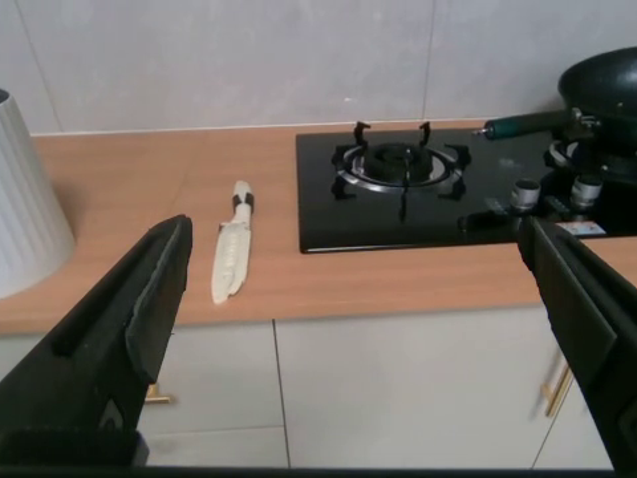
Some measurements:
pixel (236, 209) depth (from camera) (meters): 0.61
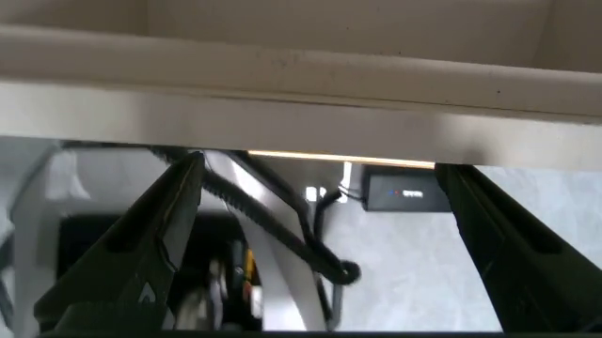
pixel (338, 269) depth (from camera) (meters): 0.53
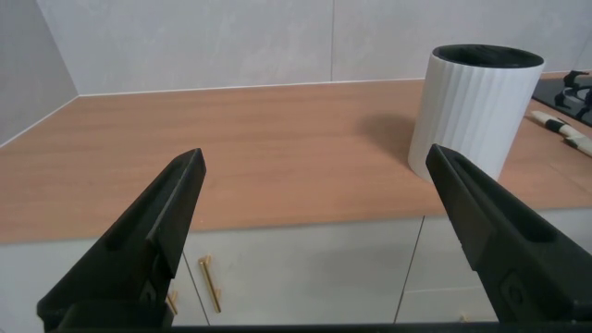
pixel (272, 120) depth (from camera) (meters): 0.71
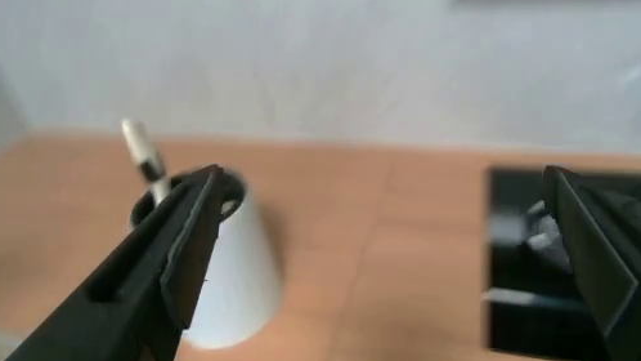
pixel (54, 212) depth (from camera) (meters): 0.95
